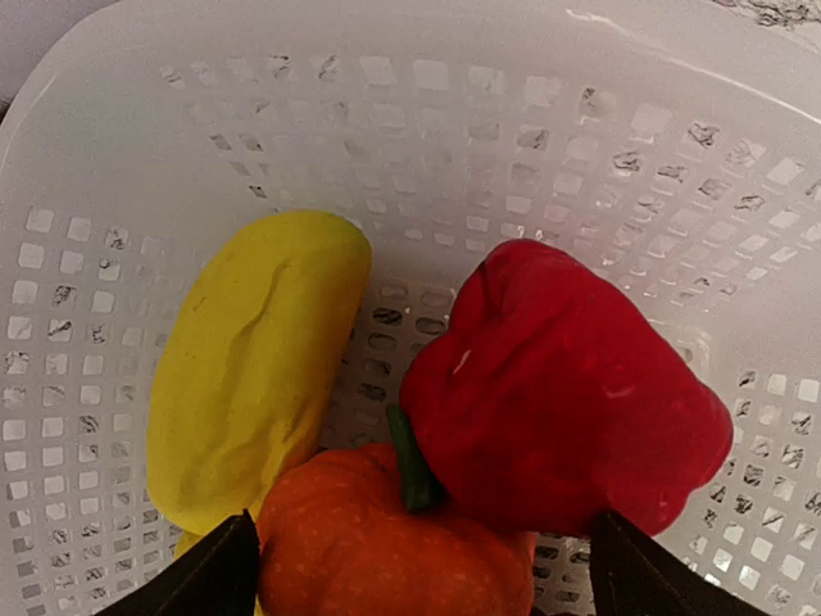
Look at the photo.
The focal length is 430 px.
With x forward, y left, z up as the camera axes, give the position of the red pepper relative to the gripper's fingertips in centimetres. -0.8, -2.8, 3.3
